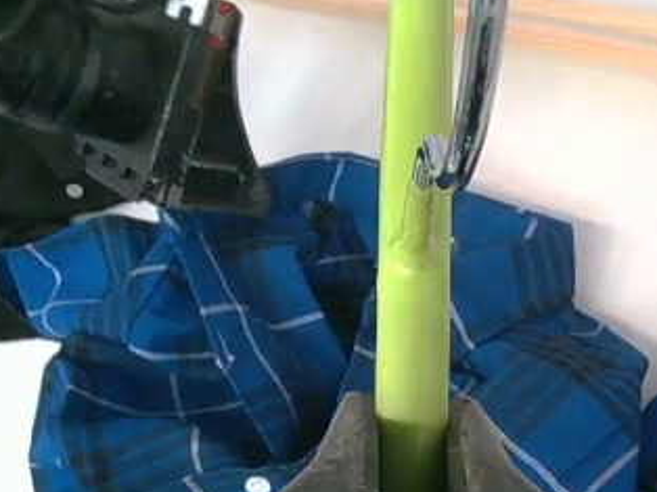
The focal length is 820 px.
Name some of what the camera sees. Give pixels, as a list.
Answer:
- hanger (417, 68)

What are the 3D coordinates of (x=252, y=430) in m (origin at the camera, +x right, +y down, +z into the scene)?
(-0.039, 0.096, 0.428)

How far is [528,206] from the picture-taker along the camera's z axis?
51.2cm

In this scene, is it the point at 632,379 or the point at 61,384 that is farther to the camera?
the point at 61,384

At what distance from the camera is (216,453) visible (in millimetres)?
391

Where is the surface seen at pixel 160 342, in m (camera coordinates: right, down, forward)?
(-0.090, 0.053, 0.452)

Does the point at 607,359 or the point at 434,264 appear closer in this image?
the point at 434,264

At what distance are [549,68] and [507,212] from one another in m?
0.161

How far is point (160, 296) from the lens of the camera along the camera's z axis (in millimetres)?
458

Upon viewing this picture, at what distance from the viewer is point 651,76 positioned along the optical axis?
1.763 feet

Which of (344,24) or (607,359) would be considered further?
(344,24)

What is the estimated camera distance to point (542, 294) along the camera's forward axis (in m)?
0.423

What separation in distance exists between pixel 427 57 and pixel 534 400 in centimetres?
23.7

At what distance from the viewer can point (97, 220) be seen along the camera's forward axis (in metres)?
0.496

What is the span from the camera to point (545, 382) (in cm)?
35.3

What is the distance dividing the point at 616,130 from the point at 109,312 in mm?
330

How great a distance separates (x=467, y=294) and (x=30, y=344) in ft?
1.186

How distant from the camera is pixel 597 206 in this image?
0.490 m
